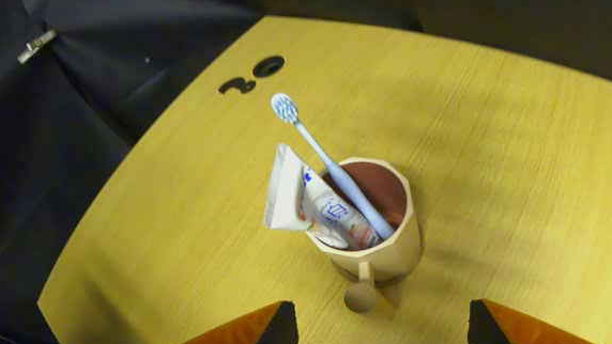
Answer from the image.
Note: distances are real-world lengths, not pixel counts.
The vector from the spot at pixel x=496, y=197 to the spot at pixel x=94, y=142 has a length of 928 mm.
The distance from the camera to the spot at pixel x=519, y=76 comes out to 351 mm.
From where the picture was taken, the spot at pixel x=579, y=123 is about 286 mm away.
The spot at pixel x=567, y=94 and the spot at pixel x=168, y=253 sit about 539 mm from each other.
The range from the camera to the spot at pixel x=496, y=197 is 290 mm.
